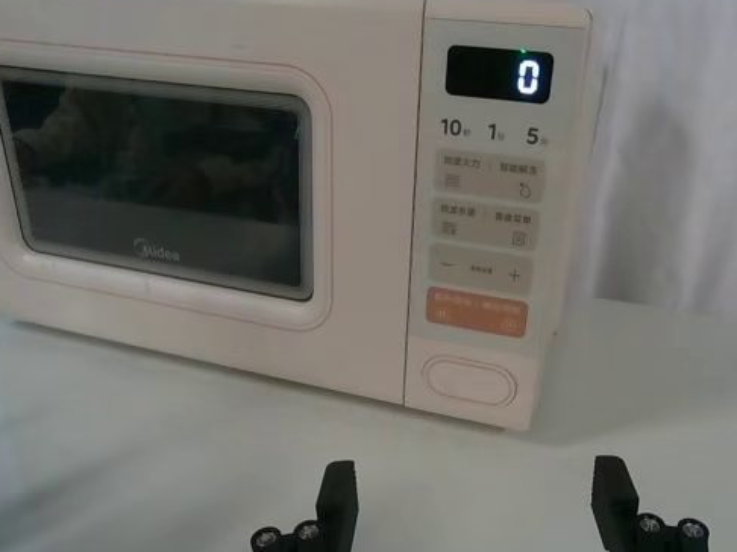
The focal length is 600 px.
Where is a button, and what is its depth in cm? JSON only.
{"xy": [473, 378], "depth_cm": 35.7}
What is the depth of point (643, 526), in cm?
14.5
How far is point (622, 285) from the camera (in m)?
0.668
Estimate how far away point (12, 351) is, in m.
0.423
